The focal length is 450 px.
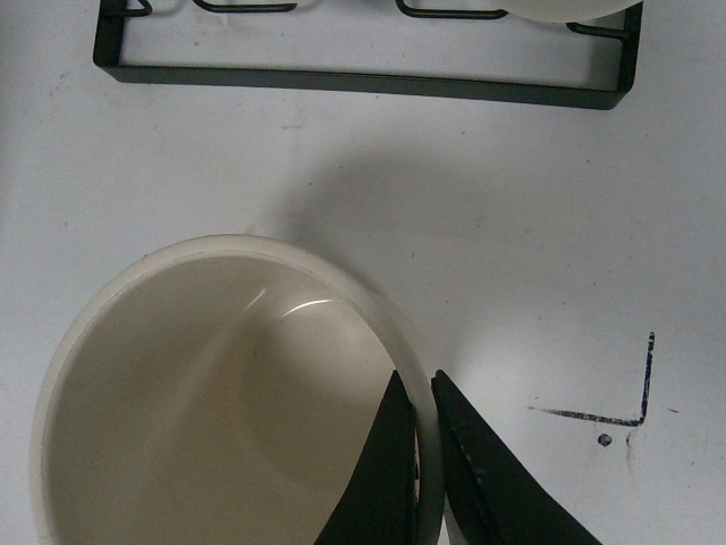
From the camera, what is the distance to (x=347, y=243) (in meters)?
0.19

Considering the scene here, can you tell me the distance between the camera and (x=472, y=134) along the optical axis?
0.18m

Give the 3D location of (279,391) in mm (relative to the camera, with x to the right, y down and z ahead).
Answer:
(-32, 43, 170)

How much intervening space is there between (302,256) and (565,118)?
0.14 m

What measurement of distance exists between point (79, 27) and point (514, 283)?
236mm

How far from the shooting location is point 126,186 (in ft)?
0.68

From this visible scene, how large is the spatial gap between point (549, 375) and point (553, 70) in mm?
121

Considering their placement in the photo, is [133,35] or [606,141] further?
[133,35]

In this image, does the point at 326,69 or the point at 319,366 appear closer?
the point at 319,366

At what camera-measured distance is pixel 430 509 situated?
0.08 meters

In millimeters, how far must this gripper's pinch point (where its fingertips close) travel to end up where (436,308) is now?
86

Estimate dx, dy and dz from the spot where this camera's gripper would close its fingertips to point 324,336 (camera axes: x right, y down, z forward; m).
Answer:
(-0.023, 0.000, 0.075)

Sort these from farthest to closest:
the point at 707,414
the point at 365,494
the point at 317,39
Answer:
the point at 317,39, the point at 707,414, the point at 365,494

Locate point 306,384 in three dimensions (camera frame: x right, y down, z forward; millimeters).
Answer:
(-22, 40, 172)

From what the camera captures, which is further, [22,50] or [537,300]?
[22,50]

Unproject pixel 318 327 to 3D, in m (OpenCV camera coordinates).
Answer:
(-0.018, 0.019, 0.176)

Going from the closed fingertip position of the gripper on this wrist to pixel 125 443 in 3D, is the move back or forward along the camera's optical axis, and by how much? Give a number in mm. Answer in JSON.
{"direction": "forward", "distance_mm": 18}

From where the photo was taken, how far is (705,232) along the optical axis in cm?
17.0

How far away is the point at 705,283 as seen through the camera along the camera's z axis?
169mm

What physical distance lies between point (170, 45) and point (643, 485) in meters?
0.27

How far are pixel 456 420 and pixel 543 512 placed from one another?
0.069 ft

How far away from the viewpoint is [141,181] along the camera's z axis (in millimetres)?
206

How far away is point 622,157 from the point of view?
0.18 meters

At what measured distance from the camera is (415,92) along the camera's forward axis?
0.616 feet

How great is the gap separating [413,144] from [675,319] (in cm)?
12.2

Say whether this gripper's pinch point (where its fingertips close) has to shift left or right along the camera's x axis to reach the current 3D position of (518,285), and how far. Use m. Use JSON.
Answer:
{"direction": "right", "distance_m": 0.054}

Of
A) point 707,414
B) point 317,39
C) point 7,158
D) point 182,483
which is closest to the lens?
point 182,483
